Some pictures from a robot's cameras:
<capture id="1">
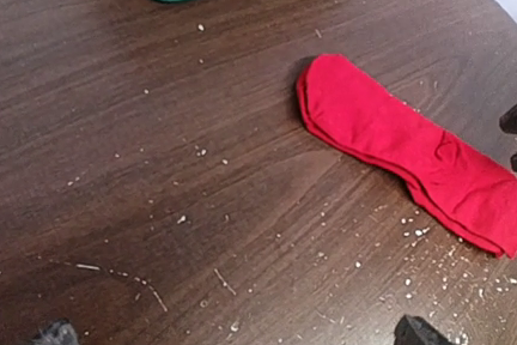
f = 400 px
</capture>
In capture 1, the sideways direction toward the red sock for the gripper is right.
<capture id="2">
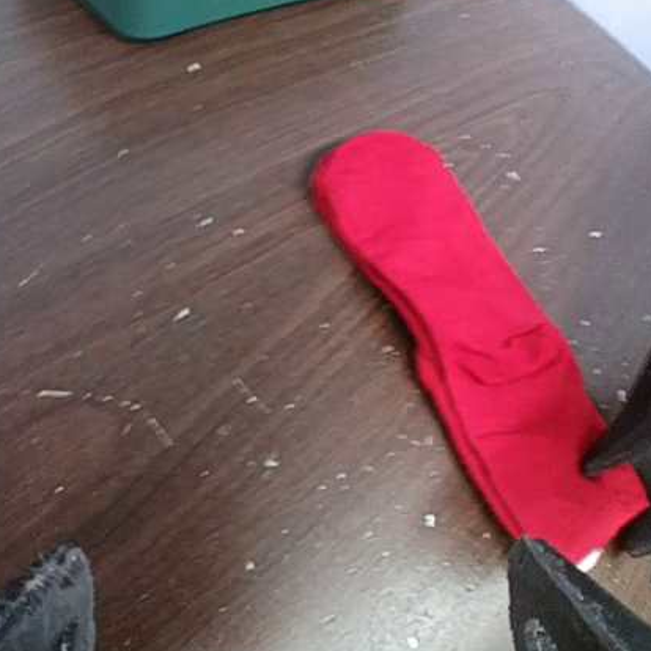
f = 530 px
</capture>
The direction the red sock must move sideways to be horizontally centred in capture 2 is left.
